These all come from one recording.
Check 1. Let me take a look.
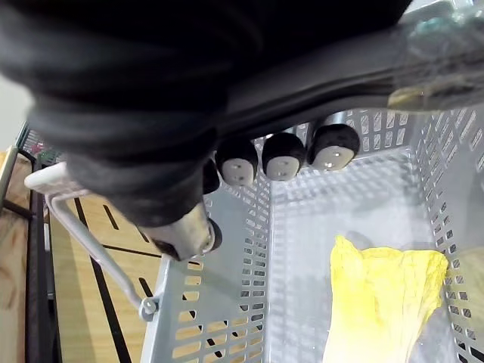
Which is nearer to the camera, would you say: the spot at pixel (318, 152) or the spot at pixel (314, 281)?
The spot at pixel (318, 152)

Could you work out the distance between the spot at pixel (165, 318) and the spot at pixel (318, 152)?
~16 centimetres

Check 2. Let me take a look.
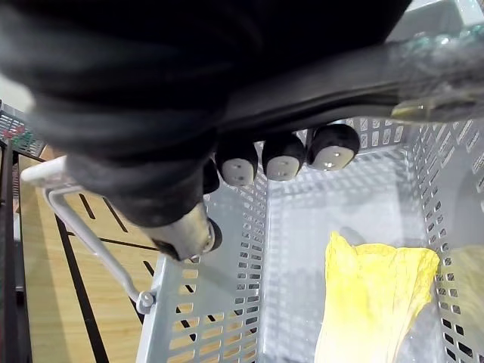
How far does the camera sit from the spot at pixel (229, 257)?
~27 centimetres

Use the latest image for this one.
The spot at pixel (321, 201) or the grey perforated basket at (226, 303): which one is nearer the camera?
The grey perforated basket at (226, 303)

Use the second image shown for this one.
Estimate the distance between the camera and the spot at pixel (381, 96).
~6 centimetres

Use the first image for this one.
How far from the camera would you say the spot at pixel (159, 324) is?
~17 centimetres

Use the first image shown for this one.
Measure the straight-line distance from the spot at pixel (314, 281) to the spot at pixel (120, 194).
~29 centimetres

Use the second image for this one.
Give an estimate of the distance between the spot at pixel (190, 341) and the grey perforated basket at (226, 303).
~7 centimetres

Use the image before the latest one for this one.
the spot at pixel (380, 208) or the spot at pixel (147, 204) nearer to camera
The spot at pixel (147, 204)

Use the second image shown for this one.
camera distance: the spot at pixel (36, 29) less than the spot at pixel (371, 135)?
Yes

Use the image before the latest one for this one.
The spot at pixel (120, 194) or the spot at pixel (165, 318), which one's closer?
The spot at pixel (120, 194)

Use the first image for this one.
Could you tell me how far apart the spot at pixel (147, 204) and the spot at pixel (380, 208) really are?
~31 centimetres

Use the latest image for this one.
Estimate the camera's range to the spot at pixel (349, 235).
~30 centimetres

